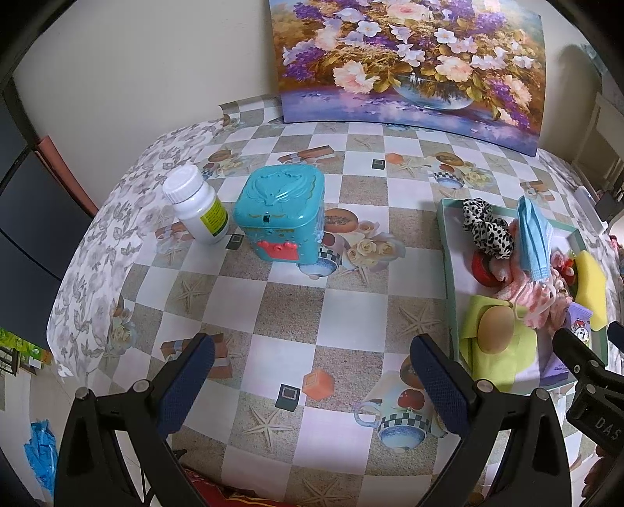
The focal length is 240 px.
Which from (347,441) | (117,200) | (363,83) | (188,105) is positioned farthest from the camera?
(188,105)

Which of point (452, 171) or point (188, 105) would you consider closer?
point (452, 171)

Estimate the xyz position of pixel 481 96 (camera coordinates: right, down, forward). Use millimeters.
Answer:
(340, -342, 289)

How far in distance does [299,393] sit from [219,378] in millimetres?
87

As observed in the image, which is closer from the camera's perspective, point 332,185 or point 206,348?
point 206,348

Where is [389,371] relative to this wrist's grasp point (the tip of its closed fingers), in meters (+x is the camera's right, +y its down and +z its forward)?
(0.075, 0.062, 0.072)

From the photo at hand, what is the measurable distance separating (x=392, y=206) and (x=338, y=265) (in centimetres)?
11.3

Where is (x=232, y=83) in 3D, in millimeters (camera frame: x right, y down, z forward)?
(-200, -470, 452)

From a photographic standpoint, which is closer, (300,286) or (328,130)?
(300,286)

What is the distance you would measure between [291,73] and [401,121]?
0.794 feet

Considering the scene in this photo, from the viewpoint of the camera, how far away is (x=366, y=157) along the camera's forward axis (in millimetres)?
351

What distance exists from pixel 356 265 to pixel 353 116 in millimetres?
337

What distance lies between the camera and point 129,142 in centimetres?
61.8

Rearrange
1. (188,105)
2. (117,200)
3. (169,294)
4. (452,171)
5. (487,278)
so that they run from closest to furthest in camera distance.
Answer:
(487,278) → (169,294) → (452,171) → (117,200) → (188,105)

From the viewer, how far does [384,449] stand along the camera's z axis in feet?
0.540

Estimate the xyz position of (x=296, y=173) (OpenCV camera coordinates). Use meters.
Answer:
(-0.014, -0.091, 0.218)

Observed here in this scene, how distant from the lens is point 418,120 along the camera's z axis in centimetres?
37.7

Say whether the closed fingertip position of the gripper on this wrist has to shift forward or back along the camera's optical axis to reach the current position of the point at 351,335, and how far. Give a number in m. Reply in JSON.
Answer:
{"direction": "forward", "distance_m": 0.094}

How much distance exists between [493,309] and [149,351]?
1.293 feet

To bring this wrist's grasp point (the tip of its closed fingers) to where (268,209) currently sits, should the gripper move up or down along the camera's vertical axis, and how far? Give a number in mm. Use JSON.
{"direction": "up", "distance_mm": 86}

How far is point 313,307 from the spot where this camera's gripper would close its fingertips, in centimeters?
11.4

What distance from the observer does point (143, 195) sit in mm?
412

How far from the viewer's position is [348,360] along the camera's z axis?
0.701 feet

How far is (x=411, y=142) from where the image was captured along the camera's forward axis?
14.21 inches

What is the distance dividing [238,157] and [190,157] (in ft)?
0.471

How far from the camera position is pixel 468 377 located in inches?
2.65

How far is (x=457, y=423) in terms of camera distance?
0.058 meters
